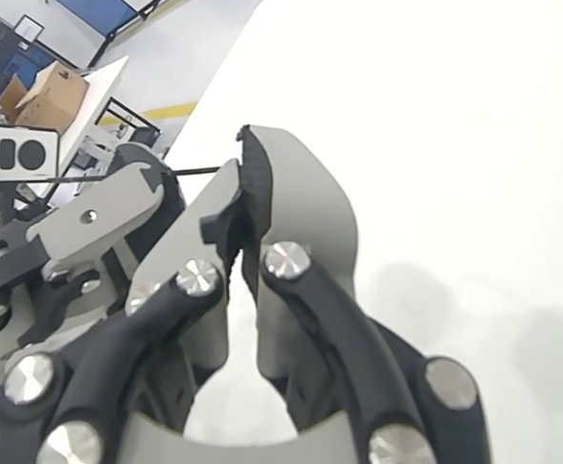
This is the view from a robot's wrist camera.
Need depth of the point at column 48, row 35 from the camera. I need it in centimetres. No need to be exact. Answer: 431 cm
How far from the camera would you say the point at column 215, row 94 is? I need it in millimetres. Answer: 612 mm
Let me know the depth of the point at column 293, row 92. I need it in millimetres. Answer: 471 mm
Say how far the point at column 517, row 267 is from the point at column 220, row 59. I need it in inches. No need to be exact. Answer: 90 in
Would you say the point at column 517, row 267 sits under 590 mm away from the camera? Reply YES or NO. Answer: YES
